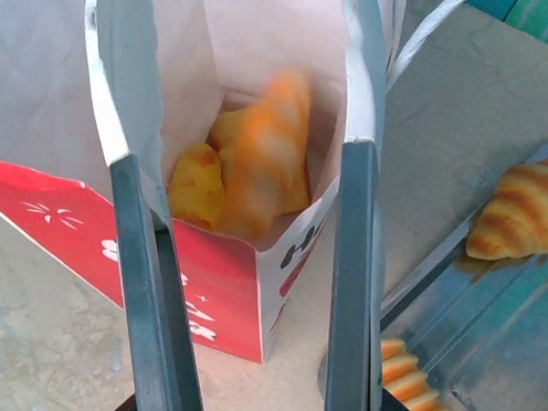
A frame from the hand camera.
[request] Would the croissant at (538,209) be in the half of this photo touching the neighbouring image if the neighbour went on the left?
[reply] no
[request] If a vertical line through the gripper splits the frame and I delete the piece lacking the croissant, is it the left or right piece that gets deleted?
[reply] left
